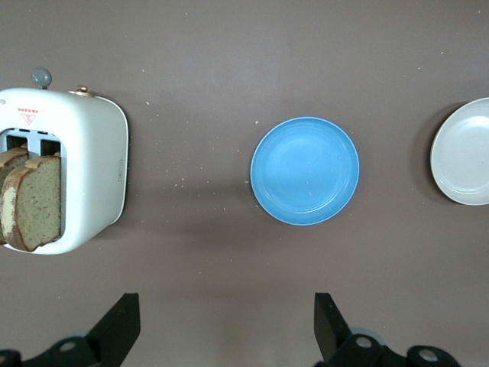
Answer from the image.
Q1. Identify the slice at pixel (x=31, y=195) and give its position relative to the camera as x, y, z in m, using the axes x right, y forward, z up.
A1. -0.249, 0.339, -0.010

Q2. Estimate the toaster's position minus the fingertip point, component-wise along the camera axes x right, y forward, z up, in m.
A2. -0.206, 0.214, 0.143

